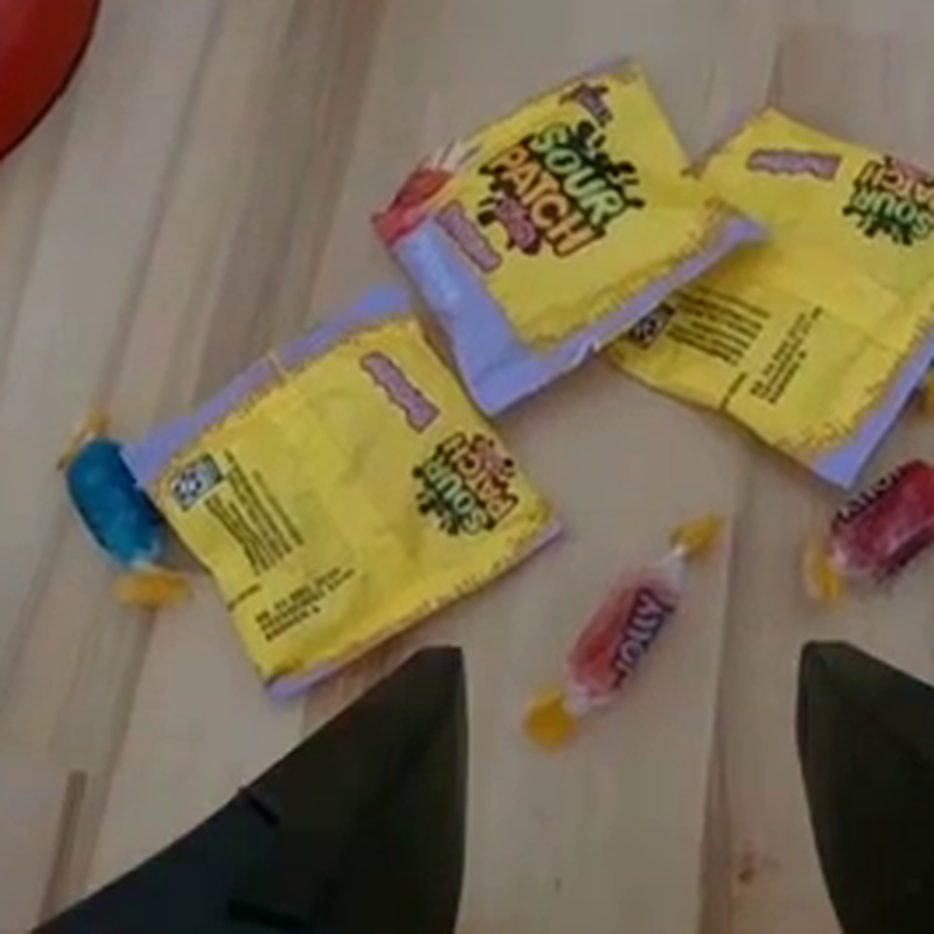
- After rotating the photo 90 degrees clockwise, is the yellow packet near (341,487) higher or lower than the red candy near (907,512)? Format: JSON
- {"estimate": "higher"}
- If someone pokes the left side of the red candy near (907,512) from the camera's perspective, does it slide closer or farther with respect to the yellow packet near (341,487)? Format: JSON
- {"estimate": "farther"}
